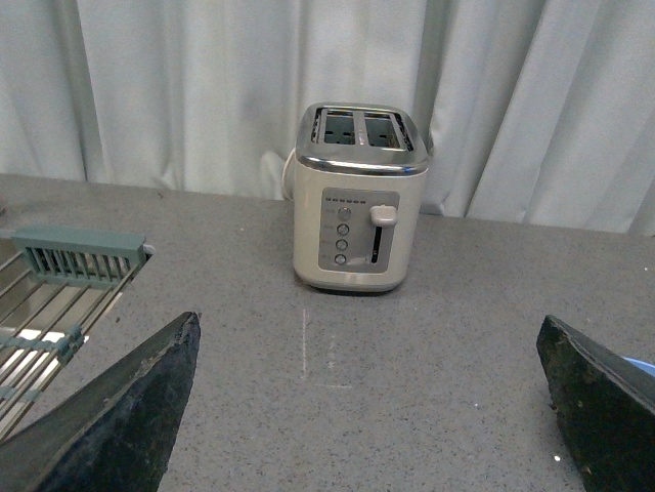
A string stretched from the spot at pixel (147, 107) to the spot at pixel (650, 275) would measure 846 millimeters.
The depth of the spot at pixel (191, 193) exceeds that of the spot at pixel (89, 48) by 138 millimeters.
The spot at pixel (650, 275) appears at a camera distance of 617 millimeters.
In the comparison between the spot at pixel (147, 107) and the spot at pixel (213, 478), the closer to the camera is the spot at pixel (213, 478).
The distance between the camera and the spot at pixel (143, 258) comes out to 616 millimeters.
